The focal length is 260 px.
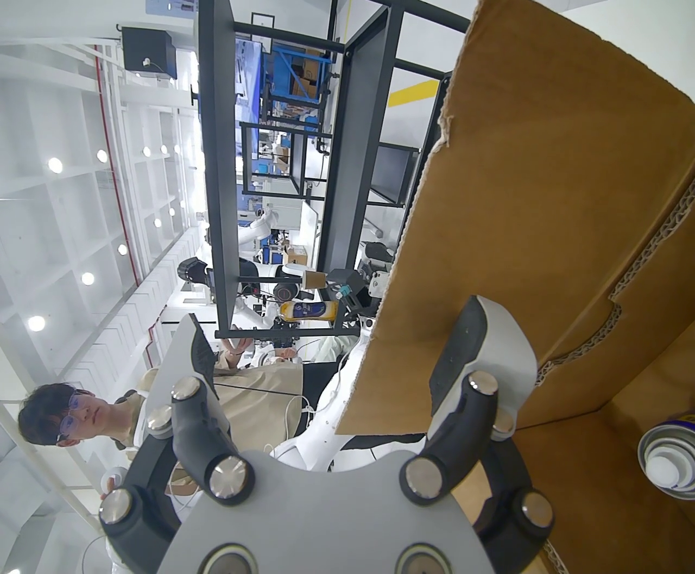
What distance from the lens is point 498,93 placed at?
0.08m

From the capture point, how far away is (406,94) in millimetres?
1795

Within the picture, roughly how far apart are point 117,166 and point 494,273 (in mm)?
5582

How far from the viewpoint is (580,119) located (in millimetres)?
82

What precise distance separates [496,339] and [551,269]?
62mm

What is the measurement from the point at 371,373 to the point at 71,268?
5.09 meters

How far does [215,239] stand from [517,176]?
0.64 meters

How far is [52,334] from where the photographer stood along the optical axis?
3270 mm

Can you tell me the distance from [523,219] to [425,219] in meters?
0.04

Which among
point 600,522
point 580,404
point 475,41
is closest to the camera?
point 475,41

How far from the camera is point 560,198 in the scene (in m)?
0.10

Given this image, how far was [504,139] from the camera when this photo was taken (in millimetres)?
84

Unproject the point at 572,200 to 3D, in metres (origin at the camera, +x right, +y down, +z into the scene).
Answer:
(0.093, -0.038, 0.098)

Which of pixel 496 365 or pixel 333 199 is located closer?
pixel 496 365

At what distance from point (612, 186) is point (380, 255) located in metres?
0.44

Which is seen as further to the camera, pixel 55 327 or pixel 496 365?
pixel 55 327

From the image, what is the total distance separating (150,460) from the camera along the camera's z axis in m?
0.07

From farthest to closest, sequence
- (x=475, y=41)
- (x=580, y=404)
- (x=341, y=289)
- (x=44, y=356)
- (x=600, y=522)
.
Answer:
(x=44, y=356) → (x=341, y=289) → (x=580, y=404) → (x=600, y=522) → (x=475, y=41)

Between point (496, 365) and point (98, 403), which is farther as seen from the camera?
point (98, 403)

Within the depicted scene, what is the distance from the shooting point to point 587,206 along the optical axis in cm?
10.0

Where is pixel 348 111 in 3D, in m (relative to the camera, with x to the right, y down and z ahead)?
(0.027, -0.561, 0.778)

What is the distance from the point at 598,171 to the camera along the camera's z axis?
3.65 inches

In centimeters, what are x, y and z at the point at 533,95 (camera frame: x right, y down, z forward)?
(6.2, -6.4, 7.7)
